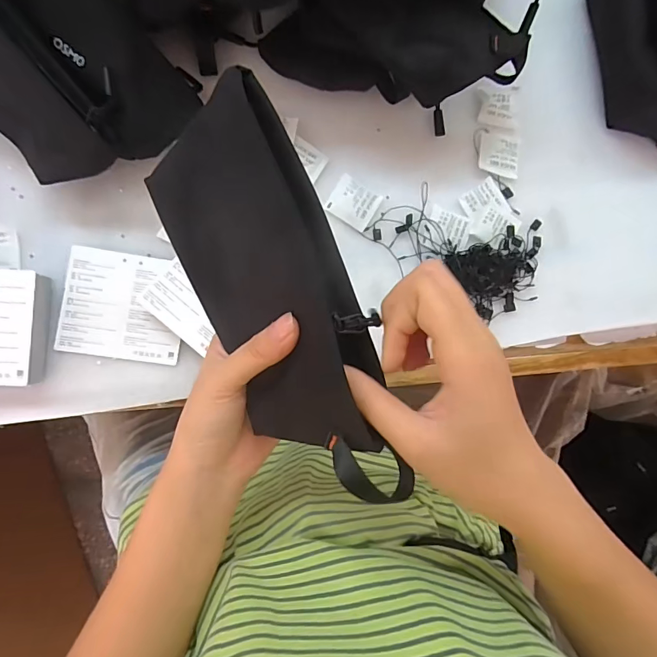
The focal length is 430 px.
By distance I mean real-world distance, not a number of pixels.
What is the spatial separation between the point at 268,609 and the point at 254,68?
41.9cm

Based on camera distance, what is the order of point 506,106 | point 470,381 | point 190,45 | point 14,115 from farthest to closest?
point 506,106 → point 190,45 → point 14,115 → point 470,381

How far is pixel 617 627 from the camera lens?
0.770 ft

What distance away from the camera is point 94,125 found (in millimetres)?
312

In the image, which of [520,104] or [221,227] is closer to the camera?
[221,227]

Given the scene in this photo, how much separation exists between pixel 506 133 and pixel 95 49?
1.174 feet

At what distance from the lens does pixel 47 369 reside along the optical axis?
0.360 metres

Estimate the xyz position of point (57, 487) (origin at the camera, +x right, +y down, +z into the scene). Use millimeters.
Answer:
(-684, 401, 1084)

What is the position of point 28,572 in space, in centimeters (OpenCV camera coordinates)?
(-69.2, 56.3, 98.9)

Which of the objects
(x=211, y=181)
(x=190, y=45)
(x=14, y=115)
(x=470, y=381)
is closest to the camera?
(x=470, y=381)

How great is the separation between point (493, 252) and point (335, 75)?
0.206 metres

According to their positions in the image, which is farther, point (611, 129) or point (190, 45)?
point (611, 129)

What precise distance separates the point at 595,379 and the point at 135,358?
0.579 metres

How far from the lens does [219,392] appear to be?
23.1 cm

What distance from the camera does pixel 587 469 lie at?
3.490 ft

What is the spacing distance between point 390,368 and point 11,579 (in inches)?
46.76

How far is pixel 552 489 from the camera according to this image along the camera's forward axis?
22.5 cm

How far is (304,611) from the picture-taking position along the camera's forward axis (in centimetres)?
23.8

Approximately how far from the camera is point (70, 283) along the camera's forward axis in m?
0.362

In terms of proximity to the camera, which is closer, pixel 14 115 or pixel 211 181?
pixel 211 181

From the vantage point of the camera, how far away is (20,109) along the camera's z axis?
0.318 m

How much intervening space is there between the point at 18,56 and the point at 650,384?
74.7cm

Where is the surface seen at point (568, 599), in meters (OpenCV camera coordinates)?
(0.137, 0.154, 0.244)
